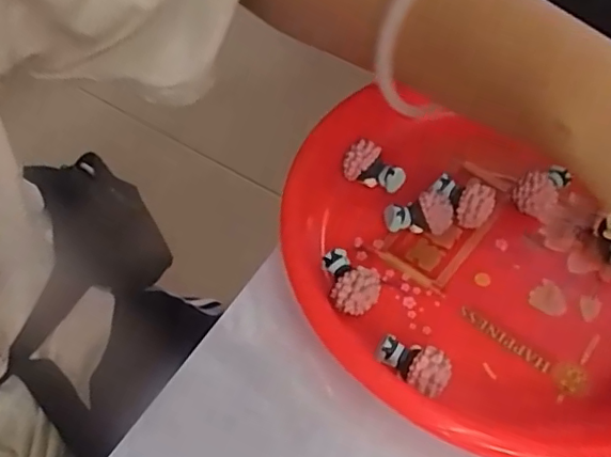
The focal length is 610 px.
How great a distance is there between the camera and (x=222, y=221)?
4.495 ft

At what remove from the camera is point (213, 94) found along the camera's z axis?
1310 mm

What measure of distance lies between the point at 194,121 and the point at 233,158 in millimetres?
120

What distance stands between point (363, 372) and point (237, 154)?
1145mm

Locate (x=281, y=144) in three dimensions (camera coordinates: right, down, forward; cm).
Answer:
(-5.1, -17.8, 128.8)

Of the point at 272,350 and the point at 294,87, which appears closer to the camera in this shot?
the point at 272,350

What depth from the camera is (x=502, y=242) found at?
278 mm

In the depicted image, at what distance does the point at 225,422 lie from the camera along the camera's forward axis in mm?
235

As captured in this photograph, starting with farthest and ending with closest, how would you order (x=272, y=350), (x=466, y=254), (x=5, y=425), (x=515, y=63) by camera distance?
(x=5, y=425) → (x=466, y=254) → (x=272, y=350) → (x=515, y=63)

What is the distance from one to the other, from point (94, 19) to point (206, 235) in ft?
3.80

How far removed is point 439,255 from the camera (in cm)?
27.5

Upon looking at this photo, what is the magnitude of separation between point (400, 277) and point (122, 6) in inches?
6.29

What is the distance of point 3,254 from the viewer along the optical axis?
0.29 m

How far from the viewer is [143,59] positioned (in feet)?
0.93

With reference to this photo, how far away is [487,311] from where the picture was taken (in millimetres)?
259

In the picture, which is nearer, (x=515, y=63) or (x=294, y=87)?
(x=515, y=63)

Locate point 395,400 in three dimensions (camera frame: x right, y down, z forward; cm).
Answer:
(3.1, 6.0, 21.1)

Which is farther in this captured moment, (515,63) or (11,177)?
(11,177)

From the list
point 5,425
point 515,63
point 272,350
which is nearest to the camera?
point 515,63

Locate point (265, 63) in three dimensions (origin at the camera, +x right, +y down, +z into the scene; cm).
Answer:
(-8.3, -34.1, 125.3)

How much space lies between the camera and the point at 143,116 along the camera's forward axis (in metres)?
1.39

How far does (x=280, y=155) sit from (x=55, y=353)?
3.183 ft

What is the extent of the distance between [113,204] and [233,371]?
264 millimetres
